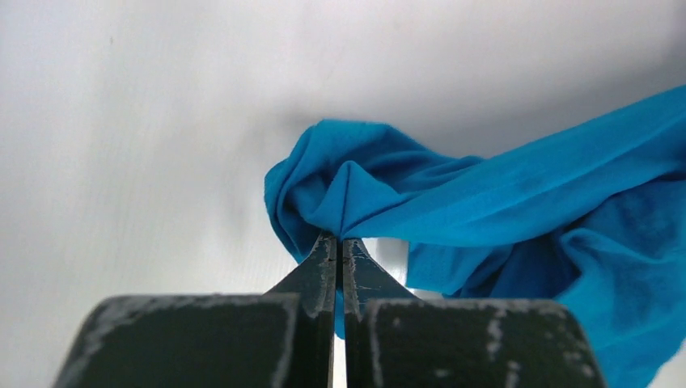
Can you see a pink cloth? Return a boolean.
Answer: False
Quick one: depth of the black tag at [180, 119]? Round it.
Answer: Not found.
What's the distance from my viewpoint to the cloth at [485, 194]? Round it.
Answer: 16 centimeters.
